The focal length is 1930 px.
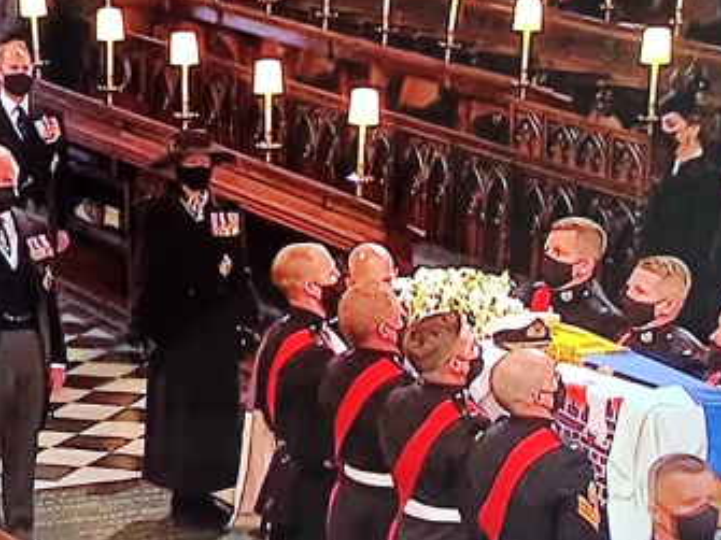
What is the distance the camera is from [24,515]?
8077 millimetres

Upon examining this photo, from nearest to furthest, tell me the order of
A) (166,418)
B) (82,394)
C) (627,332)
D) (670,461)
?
(670,461)
(627,332)
(166,418)
(82,394)

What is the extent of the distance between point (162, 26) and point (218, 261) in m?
3.67

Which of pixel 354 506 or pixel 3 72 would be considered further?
pixel 3 72

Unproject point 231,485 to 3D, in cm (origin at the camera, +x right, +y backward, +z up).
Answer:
(-59, -879, -98)

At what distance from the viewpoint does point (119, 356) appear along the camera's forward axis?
35.4 feet

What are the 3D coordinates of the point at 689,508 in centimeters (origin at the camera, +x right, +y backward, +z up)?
(95, -561, -69)

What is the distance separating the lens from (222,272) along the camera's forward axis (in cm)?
827

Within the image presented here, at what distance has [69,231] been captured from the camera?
11367 millimetres

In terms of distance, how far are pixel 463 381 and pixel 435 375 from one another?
0.09m

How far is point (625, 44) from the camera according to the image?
10.5 metres

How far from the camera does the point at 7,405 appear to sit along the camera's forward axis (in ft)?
25.9

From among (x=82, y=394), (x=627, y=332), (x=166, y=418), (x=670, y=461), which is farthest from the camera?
(x=82, y=394)

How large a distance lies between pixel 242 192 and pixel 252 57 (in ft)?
6.41

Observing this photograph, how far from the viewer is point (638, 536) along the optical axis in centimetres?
591

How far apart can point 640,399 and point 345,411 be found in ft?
3.24

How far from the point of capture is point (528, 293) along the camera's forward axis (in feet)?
27.4

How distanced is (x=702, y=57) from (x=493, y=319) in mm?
3494

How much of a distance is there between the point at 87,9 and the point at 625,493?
6.69 metres

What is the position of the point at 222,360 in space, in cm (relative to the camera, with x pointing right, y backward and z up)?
(-61, -850, -40)

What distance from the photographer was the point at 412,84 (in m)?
10.2

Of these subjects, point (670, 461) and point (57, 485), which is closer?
point (670, 461)

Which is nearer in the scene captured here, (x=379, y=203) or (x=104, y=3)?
(x=379, y=203)
